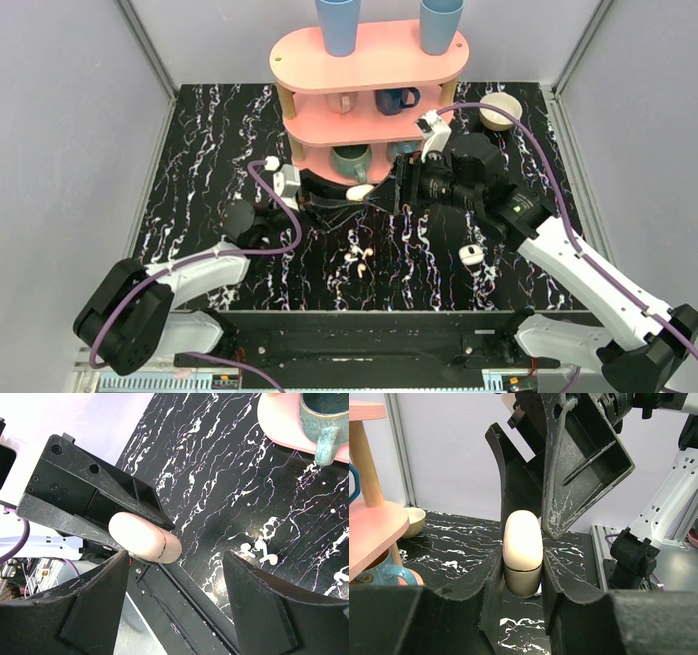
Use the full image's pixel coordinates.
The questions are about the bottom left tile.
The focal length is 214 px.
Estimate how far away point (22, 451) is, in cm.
18.1
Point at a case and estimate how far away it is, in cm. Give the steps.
Position in the image: (142, 538)
Endpoints: (136, 555), (152, 523)
Size in the image = √((152 - 136)² + (555 - 523)²) = 36 px
Physical size ≈ 2.4 cm
Depth = focal length × physical size / size in the image = 214 × 2.4 / 36 = 14.3 cm
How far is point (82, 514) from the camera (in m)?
0.20
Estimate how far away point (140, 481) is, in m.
0.21
